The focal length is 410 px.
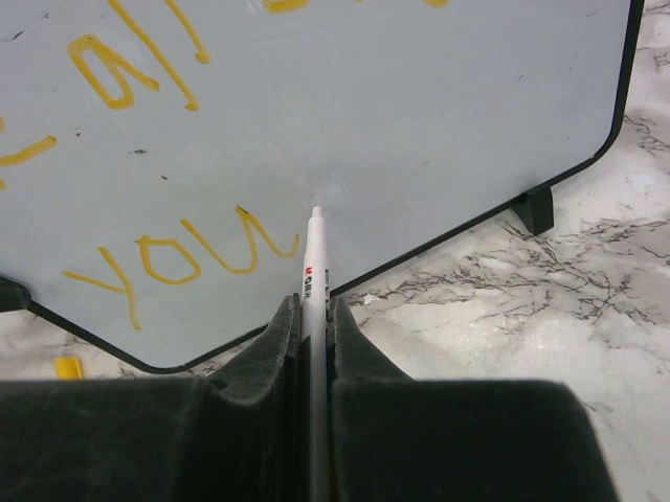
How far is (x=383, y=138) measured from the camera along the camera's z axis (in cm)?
17.4

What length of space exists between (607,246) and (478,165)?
10.2 centimetres

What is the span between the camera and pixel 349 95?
0.16 metres

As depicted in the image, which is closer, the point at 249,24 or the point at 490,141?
the point at 249,24

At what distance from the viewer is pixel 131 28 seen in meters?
0.12

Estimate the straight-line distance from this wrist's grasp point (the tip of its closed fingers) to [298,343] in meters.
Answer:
0.04

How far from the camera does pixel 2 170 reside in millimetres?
141

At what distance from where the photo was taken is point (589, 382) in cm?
21.8

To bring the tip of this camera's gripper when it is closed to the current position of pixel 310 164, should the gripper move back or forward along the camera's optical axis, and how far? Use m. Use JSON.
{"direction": "forward", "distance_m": 0.024}

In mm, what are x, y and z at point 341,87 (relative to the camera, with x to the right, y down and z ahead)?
(1, -62, 153)

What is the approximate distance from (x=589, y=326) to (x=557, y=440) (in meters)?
0.23

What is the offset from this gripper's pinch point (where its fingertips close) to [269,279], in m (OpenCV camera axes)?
(-0.030, -0.006, 0.066)

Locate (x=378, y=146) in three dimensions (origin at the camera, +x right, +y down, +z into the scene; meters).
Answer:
(0.017, -0.046, 0.176)

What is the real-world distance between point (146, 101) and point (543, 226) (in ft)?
0.68

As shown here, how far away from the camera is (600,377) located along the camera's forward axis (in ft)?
0.72

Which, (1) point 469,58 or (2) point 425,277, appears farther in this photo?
(2) point 425,277

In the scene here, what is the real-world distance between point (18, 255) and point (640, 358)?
30.2 cm

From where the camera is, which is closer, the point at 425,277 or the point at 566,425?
the point at 566,425

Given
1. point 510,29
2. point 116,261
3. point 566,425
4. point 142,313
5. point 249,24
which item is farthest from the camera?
point 142,313

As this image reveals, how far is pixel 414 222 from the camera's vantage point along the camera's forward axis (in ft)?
0.70

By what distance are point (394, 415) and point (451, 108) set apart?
16.5 cm

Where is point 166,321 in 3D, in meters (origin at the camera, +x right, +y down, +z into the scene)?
(-0.091, 0.036, 0.217)

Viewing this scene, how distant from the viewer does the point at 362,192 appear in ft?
0.63

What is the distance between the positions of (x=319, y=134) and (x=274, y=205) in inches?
1.52

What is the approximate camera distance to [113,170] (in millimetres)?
151

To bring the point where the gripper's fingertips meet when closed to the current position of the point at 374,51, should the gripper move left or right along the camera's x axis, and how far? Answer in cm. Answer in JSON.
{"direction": "right", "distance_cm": 1.9}

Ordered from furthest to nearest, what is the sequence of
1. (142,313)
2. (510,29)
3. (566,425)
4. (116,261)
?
1. (142,313)
2. (116,261)
3. (510,29)
4. (566,425)
